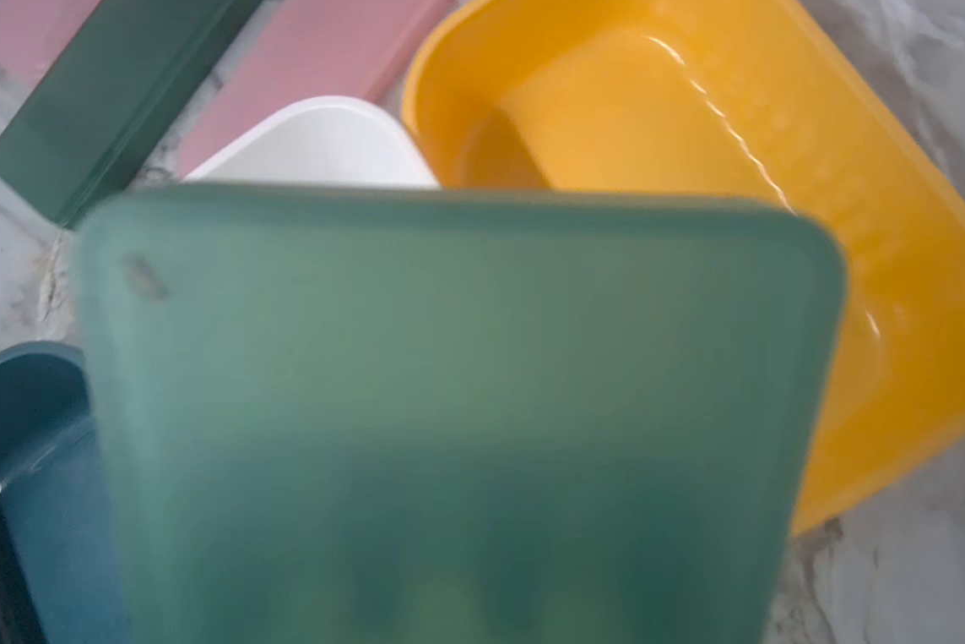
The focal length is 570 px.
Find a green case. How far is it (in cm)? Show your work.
Pixel: (114, 91)
Edge pixels: (81, 28), (185, 104)
Size in pixels = √((185 − 81)² + (104 − 28)²) = 129 px
Actual size ≈ 7.4 cm
Depth = focal length × actual size ÷ size in pixels = 570 × 7.4 ÷ 129 = 32.7 cm
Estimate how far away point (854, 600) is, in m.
0.251
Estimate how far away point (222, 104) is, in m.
0.345
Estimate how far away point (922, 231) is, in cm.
22.1
